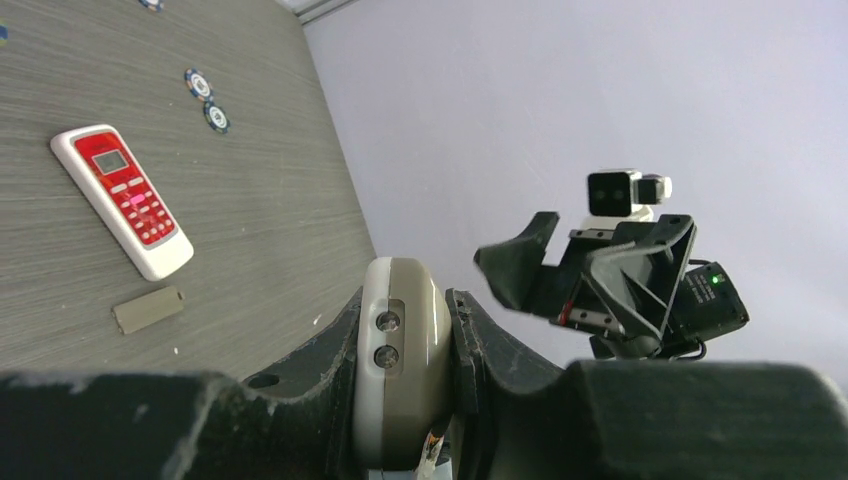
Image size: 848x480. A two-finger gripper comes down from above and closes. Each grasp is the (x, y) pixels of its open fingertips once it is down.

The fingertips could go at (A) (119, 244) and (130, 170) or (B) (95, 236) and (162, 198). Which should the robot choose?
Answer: B

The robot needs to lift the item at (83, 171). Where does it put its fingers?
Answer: [[111, 265], [178, 219]]

